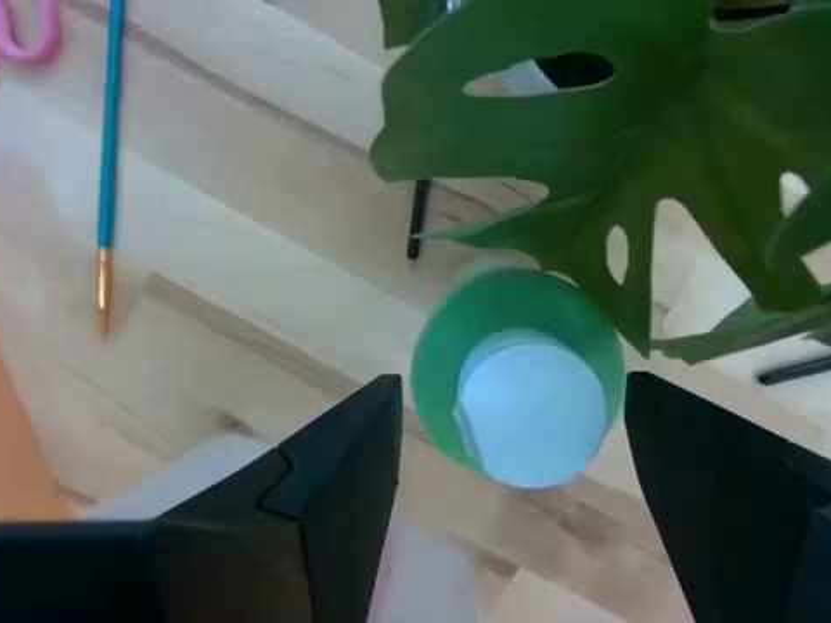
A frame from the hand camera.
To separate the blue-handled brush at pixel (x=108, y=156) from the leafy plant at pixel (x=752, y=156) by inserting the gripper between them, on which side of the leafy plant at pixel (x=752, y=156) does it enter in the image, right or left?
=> left
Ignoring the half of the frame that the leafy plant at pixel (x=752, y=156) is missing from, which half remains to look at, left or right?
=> right
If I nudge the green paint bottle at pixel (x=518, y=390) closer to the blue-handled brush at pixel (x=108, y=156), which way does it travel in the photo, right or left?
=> left
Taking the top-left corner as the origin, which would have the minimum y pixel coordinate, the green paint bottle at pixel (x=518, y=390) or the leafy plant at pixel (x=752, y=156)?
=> the leafy plant
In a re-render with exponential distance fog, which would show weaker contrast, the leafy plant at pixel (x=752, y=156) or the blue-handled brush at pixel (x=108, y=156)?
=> the blue-handled brush
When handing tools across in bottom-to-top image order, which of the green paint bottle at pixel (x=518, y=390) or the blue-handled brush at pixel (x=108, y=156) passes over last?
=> the blue-handled brush
